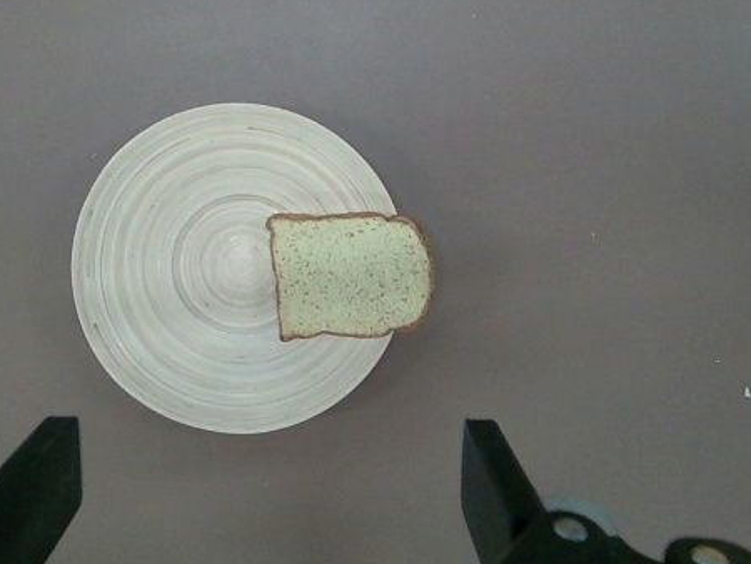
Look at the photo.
- Can you tell me if the bread is too wide for a gripper that opens to 8 cm? Write 1 for yes and 0 for no.
- 1
- Quick one: in the image, is the bread right of the plate at (174, 296) or left of it?
- right
